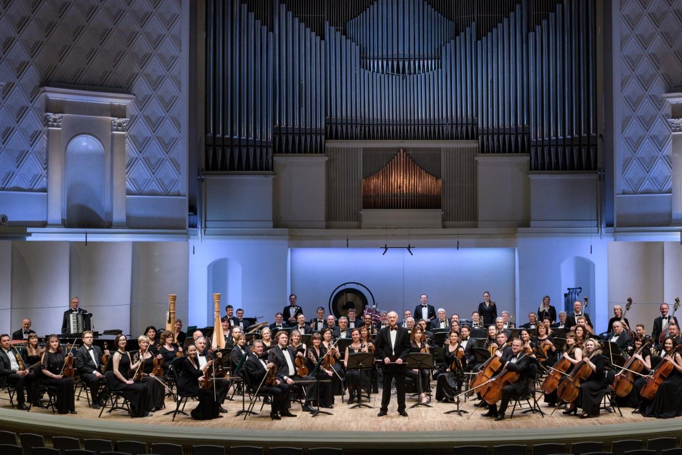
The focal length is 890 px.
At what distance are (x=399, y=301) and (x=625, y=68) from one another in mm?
6478

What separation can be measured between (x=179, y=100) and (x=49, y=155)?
2.65 m

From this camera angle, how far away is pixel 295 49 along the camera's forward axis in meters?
18.0

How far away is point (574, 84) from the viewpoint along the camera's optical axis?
57.9ft

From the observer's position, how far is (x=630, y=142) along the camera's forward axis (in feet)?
56.4

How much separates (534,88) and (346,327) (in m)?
7.17

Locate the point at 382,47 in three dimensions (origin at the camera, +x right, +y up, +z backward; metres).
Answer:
(0.84, 3.65, -18.01)

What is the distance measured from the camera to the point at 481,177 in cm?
1789

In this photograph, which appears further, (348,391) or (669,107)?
(669,107)

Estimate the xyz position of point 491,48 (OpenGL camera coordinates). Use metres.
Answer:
(3.05, 3.62, -17.88)

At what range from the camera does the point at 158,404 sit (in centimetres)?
1210

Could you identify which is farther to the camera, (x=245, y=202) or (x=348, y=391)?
(x=245, y=202)

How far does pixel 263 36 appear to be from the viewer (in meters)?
18.1

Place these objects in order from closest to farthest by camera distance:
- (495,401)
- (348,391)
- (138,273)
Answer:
(495,401), (348,391), (138,273)

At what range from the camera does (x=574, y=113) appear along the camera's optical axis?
17.7 metres

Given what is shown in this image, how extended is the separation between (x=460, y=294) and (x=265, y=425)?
8.18 m

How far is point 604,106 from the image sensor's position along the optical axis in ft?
57.7

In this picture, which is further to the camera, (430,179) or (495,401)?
(430,179)

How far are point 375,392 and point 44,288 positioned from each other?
5997 mm

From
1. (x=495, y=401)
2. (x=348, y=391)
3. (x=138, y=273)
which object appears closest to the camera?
(x=495, y=401)

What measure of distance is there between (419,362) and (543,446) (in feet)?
11.0

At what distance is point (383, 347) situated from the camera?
1193 centimetres

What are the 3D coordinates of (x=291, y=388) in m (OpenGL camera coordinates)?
(-0.64, -2.08, -11.68)
